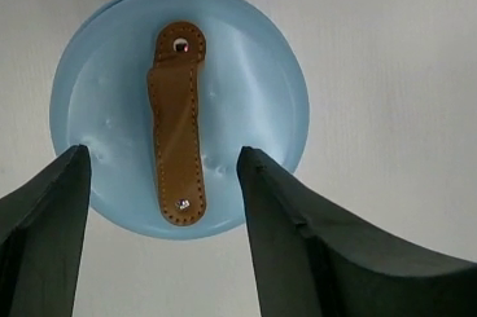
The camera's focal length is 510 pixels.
**Question:** The round blue lid at pixel x=253, y=88 — how far ahead of the fingertips along the approach axis? [mm] Answer in JSON.
**Answer:** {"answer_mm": 49}

**Question:** How far forward, along the gripper's axis, is the brown strap at pixel x=180, y=43 from the tips of the jaws? [mm] Answer in JSON.
**Answer:** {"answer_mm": 55}

**Question:** Determine whether the gripper is lined up with the round blue lid at pixel x=253, y=88 to a tolerance of 20 mm. Answer in JSON.
**Answer:** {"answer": false}

**Question:** In which direction and by how much should the end effector translate sideways to align with the brown strap at pixel x=180, y=43? [mm] Answer in JSON. Use signs: + is left.
**Answer:** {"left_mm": -3}

